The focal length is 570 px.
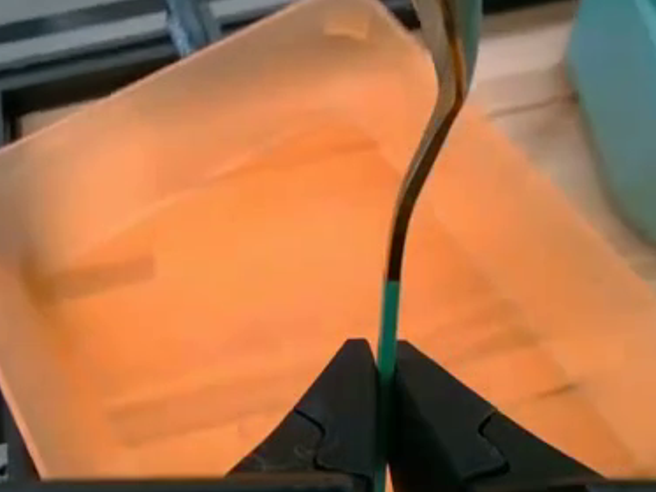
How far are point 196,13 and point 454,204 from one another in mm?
149

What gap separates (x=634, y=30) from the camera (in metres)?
0.220

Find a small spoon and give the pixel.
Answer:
(437,109)

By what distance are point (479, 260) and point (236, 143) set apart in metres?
0.123

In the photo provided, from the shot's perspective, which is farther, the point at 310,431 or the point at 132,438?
the point at 132,438

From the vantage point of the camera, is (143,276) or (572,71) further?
(572,71)

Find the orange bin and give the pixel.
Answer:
(199, 303)

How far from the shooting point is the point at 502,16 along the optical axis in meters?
0.316

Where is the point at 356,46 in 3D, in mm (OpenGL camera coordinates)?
(12, 84, -243)

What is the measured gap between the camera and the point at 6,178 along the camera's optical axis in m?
0.210

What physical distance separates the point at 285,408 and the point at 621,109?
185 mm

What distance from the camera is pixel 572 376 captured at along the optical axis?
0.231 meters

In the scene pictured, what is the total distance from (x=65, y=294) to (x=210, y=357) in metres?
0.069

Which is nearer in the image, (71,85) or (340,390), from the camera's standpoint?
(340,390)

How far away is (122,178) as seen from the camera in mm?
250

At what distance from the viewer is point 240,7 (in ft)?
0.960

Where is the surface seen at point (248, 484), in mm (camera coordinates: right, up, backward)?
(-5, -15, -35)

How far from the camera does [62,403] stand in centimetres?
21.7

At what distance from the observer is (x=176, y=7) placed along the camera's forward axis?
0.876 feet
